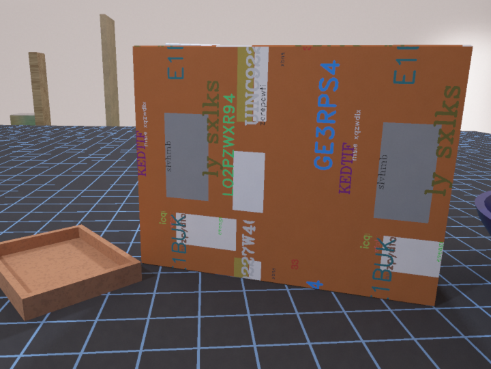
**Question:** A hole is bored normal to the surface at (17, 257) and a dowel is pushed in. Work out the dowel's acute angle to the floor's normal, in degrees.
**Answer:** About 0°

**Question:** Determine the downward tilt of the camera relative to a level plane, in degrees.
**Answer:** About 14°

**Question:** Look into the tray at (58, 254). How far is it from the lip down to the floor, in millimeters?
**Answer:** About 8 millimetres

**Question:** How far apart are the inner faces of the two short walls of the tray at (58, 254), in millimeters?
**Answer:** About 76 millimetres

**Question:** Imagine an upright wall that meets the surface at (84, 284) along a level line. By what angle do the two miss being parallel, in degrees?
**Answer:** About 0°

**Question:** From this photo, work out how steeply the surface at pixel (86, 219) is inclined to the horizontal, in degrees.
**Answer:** About 0°

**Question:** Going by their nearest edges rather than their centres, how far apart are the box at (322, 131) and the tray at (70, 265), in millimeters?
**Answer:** About 11 millimetres

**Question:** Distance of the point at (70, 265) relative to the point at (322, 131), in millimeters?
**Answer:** About 168 millimetres

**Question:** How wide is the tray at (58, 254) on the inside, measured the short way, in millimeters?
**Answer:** About 55 millimetres

